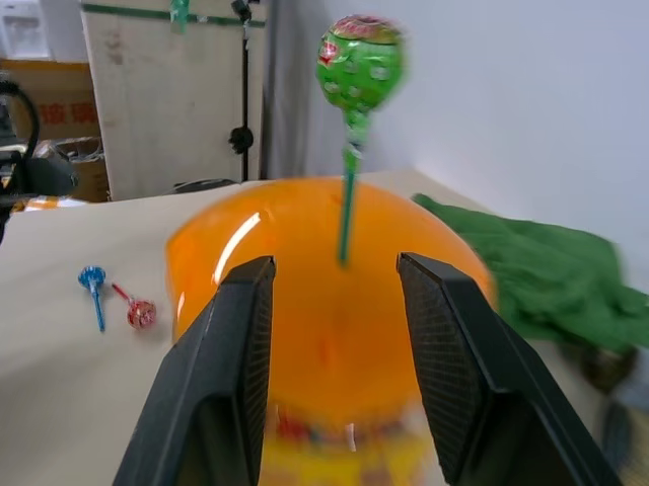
Depth reading at the spot at pixel column 163, row 26? Answer: It's about 82.9 cm away.
The spot at pixel column 344, row 74 vs the spot at pixel column 129, row 145: is the first one farther from the camera? Answer: No
Measured from the camera, is the spot at pixel column 262, row 264 farther than the spot at pixel column 242, row 238? Answer: No
What distance is the spot at pixel column 472, row 471 from the camera at? Answer: I'd estimate 6.5 cm.
What's the range from the camera to the spot at pixel column 132, row 162? Answer: Roughly 92.4 cm from the viewpoint.
If you measured straight from the spot at pixel column 344, row 74 to the spot at pixel column 132, row 162 with a ruler, what would you get? Answer: Close to 92.3 cm.
